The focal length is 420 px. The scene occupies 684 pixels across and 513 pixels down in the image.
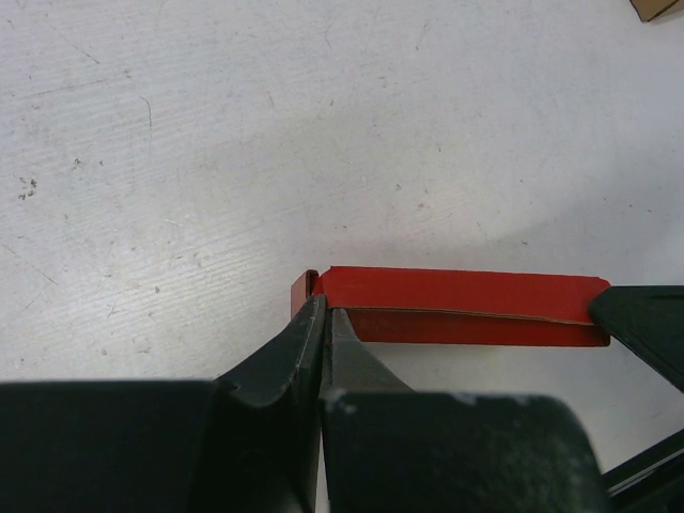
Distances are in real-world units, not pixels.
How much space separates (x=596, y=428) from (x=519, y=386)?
0.187 ft

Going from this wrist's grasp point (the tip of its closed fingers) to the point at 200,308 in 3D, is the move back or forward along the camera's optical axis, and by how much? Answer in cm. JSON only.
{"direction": "forward", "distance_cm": 6.8}

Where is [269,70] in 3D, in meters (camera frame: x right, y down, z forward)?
(-0.040, -0.111, 0.242)

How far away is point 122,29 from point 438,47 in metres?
0.186

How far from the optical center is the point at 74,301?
20.7cm

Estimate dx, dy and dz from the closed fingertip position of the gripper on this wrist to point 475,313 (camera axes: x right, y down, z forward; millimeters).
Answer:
(54, 2, 4)

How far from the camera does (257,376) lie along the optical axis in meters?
0.080

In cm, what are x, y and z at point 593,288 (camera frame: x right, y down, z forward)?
(10.0, 1.0, 16.4)

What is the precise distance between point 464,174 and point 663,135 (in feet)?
0.510

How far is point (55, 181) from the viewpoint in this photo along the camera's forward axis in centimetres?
21.3

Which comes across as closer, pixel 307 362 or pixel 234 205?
pixel 307 362

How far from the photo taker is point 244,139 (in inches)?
9.20

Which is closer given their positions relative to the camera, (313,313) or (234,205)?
(313,313)

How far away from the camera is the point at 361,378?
80 millimetres

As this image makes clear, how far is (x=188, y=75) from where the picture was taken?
233 millimetres

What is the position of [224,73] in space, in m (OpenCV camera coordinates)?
(-0.065, -0.107, 0.237)

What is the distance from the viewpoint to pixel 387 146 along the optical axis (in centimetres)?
24.9

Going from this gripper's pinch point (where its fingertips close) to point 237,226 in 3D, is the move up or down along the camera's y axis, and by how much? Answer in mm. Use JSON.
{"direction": "up", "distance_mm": 36}

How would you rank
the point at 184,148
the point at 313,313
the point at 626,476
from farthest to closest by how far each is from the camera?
the point at 626,476, the point at 184,148, the point at 313,313

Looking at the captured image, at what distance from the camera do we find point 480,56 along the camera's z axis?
0.269m

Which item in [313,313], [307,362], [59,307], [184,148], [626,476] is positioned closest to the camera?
[307,362]

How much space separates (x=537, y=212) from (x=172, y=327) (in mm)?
224

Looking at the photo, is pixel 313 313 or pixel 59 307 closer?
pixel 313 313

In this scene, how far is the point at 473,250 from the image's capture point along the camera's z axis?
9.85 inches

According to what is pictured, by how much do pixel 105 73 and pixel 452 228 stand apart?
212 millimetres

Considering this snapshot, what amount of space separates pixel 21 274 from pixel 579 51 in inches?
14.28

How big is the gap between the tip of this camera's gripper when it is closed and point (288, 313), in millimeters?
80
